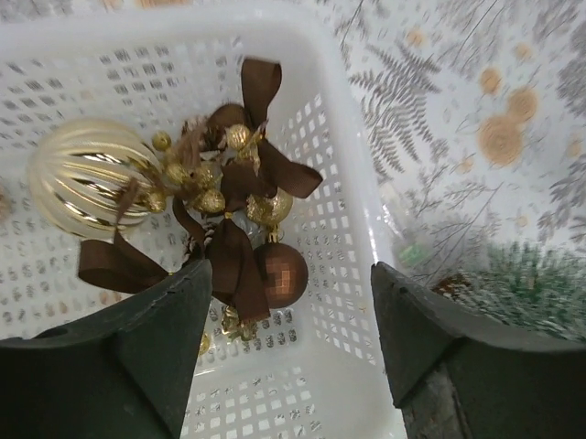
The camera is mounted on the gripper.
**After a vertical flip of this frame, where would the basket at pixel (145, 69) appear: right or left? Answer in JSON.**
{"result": "left"}

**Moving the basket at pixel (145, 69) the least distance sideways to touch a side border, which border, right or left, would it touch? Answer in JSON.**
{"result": "left"}

